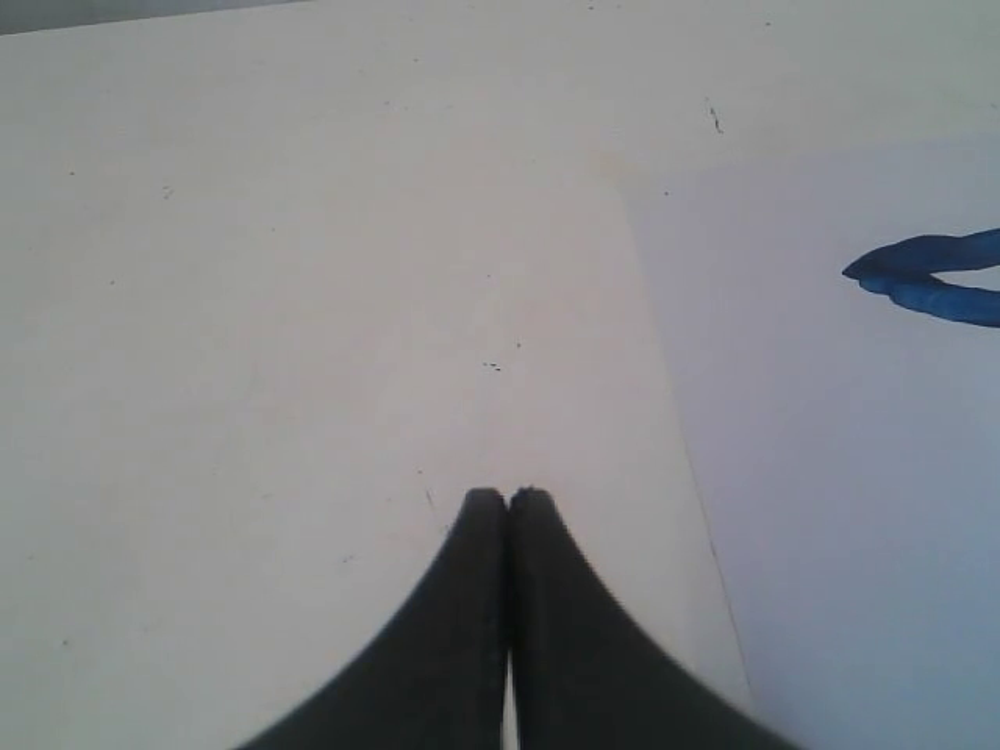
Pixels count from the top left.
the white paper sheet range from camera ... 27.3 centimetres.
